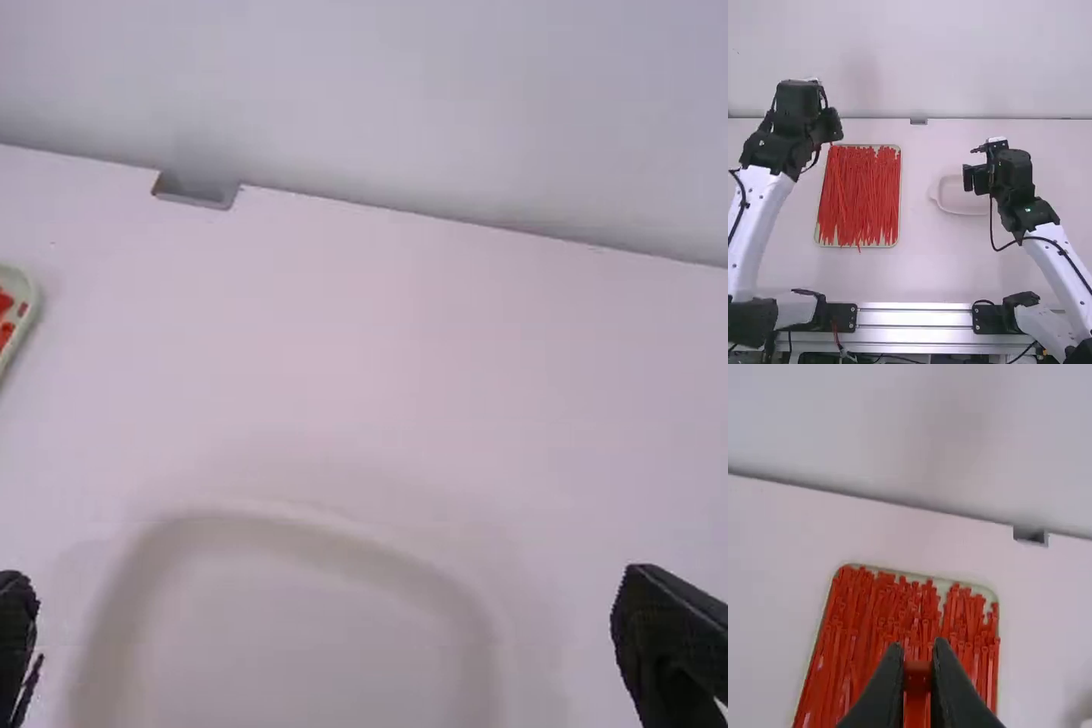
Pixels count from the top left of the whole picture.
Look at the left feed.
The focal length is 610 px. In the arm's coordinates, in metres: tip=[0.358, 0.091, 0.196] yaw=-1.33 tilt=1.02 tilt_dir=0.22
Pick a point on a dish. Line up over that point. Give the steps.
Dish: pixel (292, 621)
Going straight down, the gripper lands at: (312, 710)
Offset right in the picture ≈ -0.011 m
Offset up in the picture ≈ 0.041 m
Picture right, in the arm's axes = (cos(yaw), sin(yaw)) = (cos(-1.33), sin(-1.33)) = (0.238, -0.971)
Picture up, in the arm's axes = (-sin(yaw), cos(yaw)) = (0.971, 0.238)
Move = offset right * picture right + offset up * picture up = -0.011 * (0.238, -0.971) + 0.041 * (0.971, 0.238) = (0.037, 0.020) m
New position = tip + move = (0.358, 0.091) + (0.037, 0.020) = (0.395, 0.111) m
Distance to move = sqrt(0.037^2 + 0.020^2) = 0.042 m
Lined up before moving (within 0.02 m)? 0.042 >= 0.02, so no
